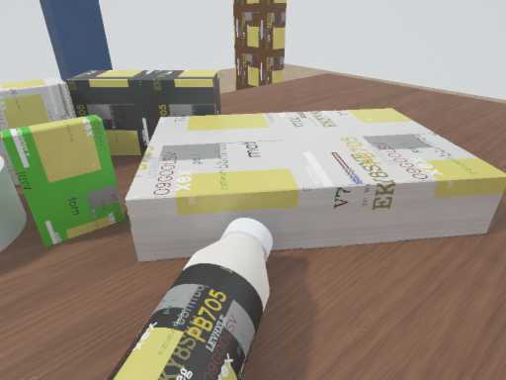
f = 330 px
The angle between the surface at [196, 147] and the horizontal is 0 degrees.
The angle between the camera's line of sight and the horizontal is 29 degrees.
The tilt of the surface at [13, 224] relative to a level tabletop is 90 degrees.
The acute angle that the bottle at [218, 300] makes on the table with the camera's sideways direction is 73 degrees.
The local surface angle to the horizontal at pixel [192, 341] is 18 degrees.
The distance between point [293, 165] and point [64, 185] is 158 mm.
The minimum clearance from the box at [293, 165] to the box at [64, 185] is 20 mm.
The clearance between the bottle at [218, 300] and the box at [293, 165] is 6 mm.
